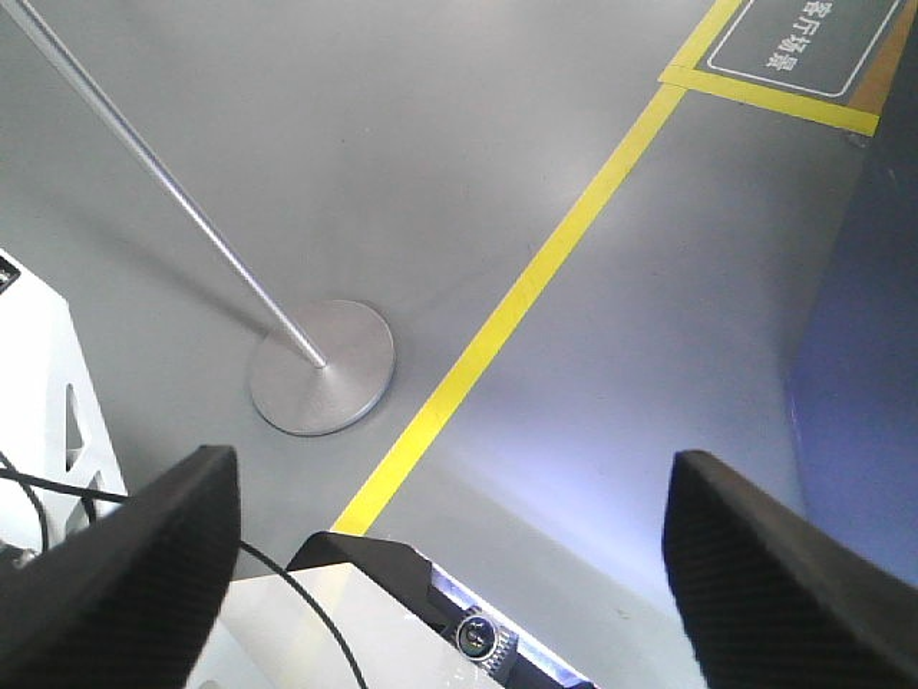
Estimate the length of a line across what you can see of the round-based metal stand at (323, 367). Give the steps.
Real size ~ 27.4 cm
Endpoints: (268, 420), (379, 316)
Size in the image = sqrt((379 - 268)**2 + (420 - 316)**2) = 152 px
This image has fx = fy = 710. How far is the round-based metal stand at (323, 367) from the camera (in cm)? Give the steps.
Distance = focal length * real size / size in the image = 710 * 27.4 / 152 = 128.0 cm
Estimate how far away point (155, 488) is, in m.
0.105
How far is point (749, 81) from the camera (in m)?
1.453
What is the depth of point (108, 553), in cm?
8.3
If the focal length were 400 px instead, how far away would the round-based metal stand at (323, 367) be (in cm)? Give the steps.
Distance = focal length * real size / size in the image = 400 * 27.4 / 152 = 72.1 cm
